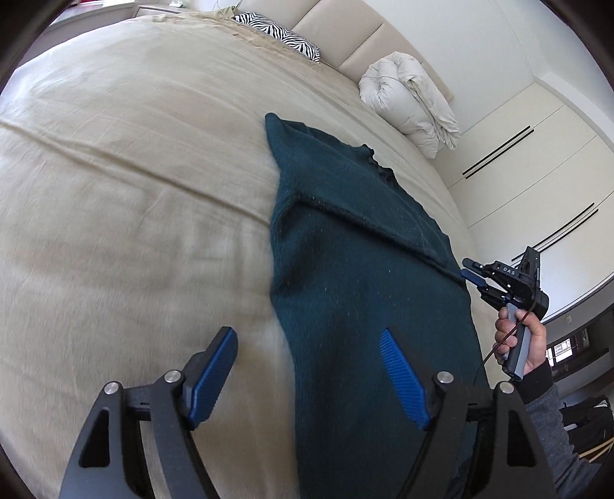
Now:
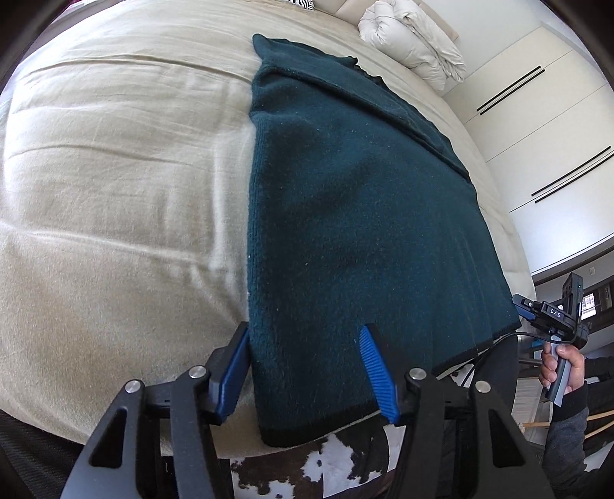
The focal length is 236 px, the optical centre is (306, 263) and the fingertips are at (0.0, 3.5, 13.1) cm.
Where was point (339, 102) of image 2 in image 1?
[361, 238]
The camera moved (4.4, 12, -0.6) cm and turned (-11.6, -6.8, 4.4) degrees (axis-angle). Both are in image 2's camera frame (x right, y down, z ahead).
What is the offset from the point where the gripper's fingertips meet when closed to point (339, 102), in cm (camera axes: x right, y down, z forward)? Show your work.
Match in image 1: (361, 238)
Lens distortion: too large to triangulate
Depth by eye: about 23.9 cm
Right of the camera: about 4.1 cm
Down from the camera: about -19.8 cm
From the fingertips = (right, down, depth) - fingertips = (4.1, -19.8, 23.9) - (0.0, 3.5, 13.1) = (4.1, -23.3, 10.8) cm
Between the fingers? no
